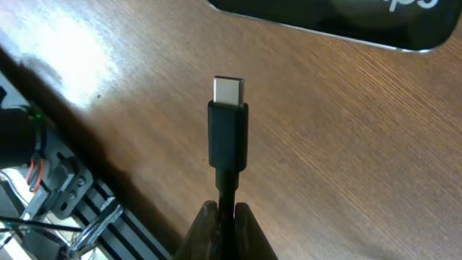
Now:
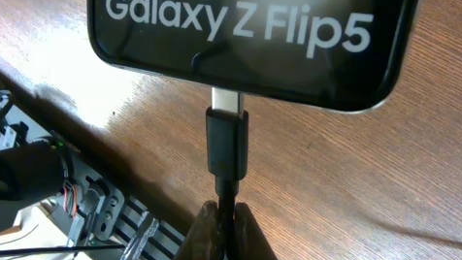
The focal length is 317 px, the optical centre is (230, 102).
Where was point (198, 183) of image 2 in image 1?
[168, 178]
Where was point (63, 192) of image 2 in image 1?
[29, 164]
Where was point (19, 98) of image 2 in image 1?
[3, 63]
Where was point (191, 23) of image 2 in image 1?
moved
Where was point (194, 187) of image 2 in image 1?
[163, 181]
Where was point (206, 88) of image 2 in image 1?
[195, 90]
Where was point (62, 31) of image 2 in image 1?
[63, 7]
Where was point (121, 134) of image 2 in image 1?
[102, 118]
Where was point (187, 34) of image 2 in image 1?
moved
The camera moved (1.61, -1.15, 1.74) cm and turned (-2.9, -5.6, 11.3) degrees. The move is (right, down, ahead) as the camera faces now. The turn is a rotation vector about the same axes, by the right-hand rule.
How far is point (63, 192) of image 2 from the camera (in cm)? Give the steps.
Same point in image 1: (29, 164)
Lens distortion: small
Without the rotation = (29, 164) rotated by (2.9, 5.6, -11.3) degrees = (85, 178)
Shift in x = 85 - 63 = 22 px
Pixels from centre = 85 - 230 = -145 px
Depth = (focal length · move right - pixels from centre · move ahead) / shift = (317 · 1.61 - (-145) · 1.74) / 22 = (510.37 - (-252.3)) / 22 = 762.67 / 22 = 34.7 cm
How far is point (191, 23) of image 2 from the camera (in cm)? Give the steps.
Same point in image 1: it moved, so can't triangulate
Estimated depth ≈ 6.8 cm
